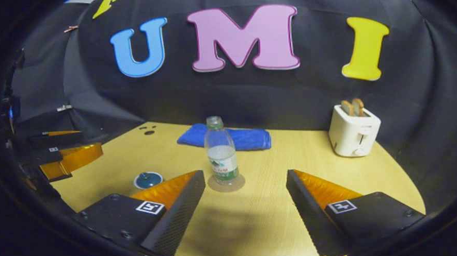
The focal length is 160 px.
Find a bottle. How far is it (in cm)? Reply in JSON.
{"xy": [218, 142], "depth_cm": 32.6}
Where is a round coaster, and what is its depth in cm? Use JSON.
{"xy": [236, 184], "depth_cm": 39.4}
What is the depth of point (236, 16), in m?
0.451
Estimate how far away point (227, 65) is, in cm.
54.7
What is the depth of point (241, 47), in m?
0.505
